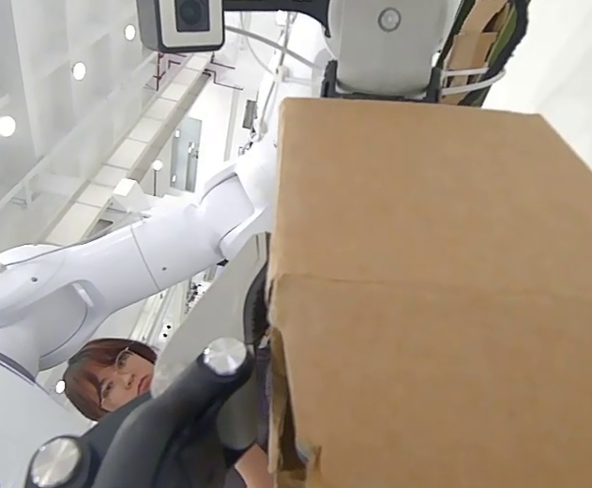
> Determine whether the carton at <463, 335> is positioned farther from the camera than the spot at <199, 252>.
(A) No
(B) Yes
A
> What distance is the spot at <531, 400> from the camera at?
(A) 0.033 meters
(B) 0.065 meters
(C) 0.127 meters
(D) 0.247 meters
B
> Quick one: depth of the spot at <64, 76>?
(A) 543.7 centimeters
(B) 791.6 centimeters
A
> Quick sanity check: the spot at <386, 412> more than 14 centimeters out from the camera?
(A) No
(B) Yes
A
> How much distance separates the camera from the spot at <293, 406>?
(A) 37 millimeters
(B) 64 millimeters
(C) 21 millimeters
B
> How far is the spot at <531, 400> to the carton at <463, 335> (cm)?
1.3 centimeters
